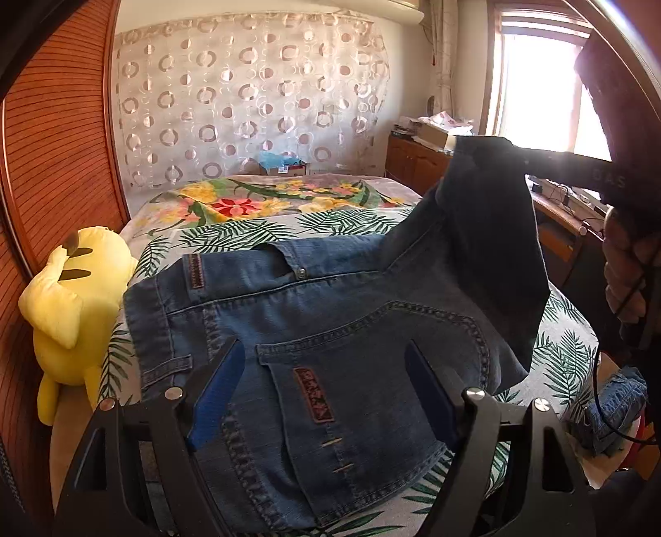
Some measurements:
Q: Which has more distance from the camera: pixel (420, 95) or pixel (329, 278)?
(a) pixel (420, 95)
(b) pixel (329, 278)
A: a
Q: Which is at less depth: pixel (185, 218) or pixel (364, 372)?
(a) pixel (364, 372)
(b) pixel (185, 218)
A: a
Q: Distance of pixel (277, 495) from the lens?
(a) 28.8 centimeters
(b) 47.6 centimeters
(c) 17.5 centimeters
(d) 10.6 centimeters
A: d
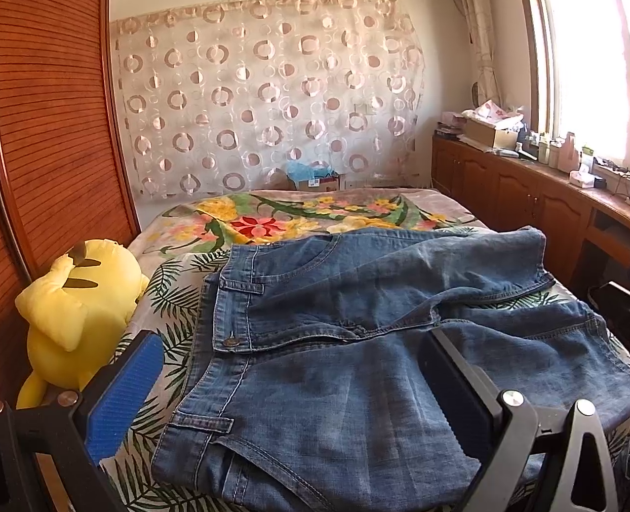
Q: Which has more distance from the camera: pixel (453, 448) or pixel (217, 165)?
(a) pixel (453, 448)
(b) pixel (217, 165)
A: b
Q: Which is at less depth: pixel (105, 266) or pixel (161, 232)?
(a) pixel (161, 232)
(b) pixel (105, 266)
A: b
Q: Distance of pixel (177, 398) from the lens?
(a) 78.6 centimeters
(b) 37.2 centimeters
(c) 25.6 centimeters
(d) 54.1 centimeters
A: c
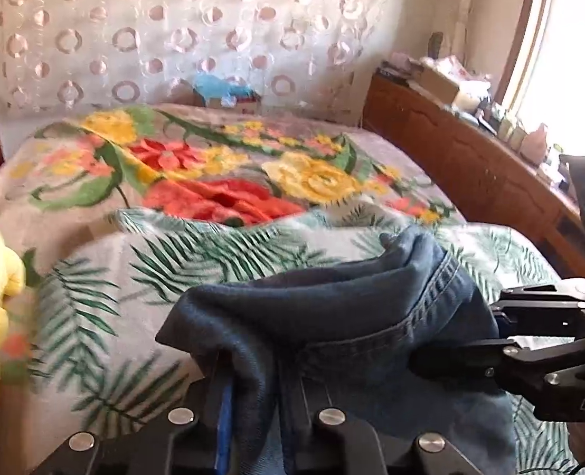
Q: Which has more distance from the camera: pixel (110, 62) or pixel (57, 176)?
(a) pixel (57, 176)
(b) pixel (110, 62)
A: b
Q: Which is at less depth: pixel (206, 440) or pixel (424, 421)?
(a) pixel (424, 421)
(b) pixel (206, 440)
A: b
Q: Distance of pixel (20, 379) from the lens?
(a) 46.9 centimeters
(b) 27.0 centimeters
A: b
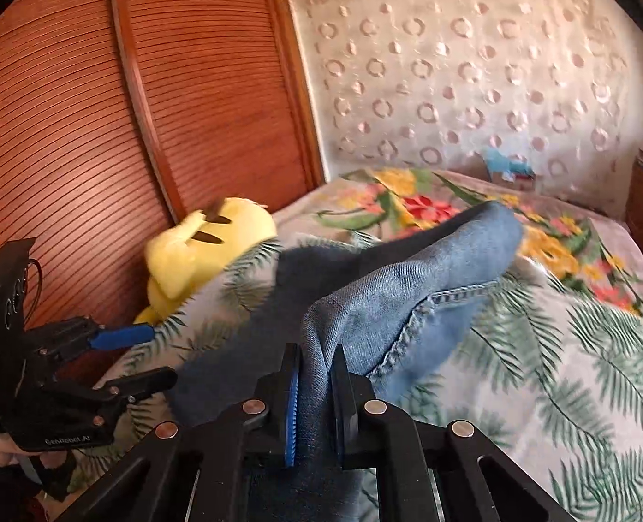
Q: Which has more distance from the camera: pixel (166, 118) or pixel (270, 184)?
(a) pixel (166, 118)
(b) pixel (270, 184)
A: b
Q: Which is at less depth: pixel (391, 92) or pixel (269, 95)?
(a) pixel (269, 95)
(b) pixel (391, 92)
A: a
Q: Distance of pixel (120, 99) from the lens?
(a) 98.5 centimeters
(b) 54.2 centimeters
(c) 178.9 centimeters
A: b
